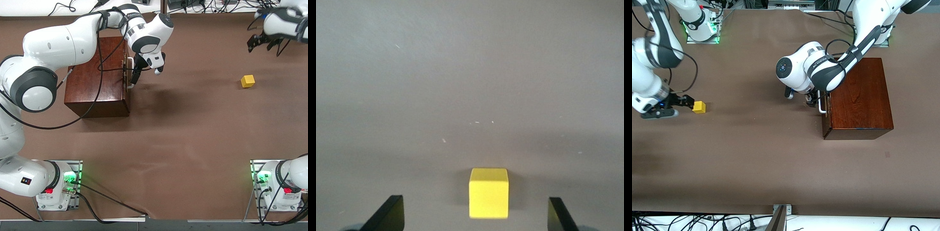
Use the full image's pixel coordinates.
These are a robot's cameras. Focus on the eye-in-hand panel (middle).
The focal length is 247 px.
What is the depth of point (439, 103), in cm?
34.4
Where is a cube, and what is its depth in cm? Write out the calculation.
Position in the image: (488, 192)
Opposite edges: (488, 168), (488, 218)
Size in pixels = 218 - 168 = 50 px
Real size ≈ 6.6 cm
Distance = focal length · real size / size in pixels = 247 · 6.6 / 50 = 32.6 cm
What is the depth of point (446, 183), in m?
0.361
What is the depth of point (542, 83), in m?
0.337
